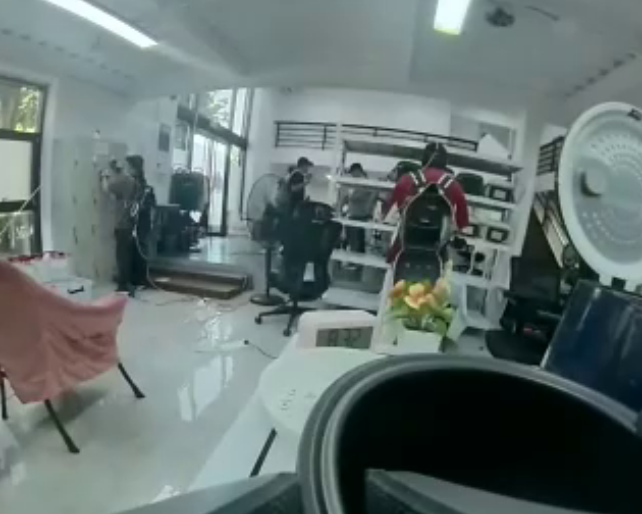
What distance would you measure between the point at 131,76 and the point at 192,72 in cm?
92.9

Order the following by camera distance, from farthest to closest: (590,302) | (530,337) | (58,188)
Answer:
(58,188)
(530,337)
(590,302)

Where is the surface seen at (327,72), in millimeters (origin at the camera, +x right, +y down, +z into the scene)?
(60, -2168, 3479)

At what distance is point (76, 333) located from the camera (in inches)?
41.90

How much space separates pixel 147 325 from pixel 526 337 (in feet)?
9.735

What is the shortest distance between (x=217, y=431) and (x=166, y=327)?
146.2 centimetres

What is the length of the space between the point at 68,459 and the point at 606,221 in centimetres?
188.2

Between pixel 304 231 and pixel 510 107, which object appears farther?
pixel 510 107

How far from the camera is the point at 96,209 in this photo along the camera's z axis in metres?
3.375

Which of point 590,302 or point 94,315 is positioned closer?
point 590,302

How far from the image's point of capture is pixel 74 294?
251.7 cm

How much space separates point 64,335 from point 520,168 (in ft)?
13.076

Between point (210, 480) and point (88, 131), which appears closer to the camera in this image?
point (210, 480)

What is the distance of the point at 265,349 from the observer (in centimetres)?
224.3

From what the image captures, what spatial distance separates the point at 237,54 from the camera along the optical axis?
335.6 centimetres

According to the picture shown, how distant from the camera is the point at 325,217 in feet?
8.330

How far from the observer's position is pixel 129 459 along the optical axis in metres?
1.027

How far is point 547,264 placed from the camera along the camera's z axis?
2.342 m

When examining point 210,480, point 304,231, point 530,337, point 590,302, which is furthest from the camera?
point 304,231

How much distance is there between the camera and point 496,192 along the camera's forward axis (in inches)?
117.92

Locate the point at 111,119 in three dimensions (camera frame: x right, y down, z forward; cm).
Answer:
(-275.1, -194.6, 365.4)

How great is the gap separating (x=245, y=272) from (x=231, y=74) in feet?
8.186

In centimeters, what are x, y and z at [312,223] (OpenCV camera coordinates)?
(-6.6, -27.4, 251.6)
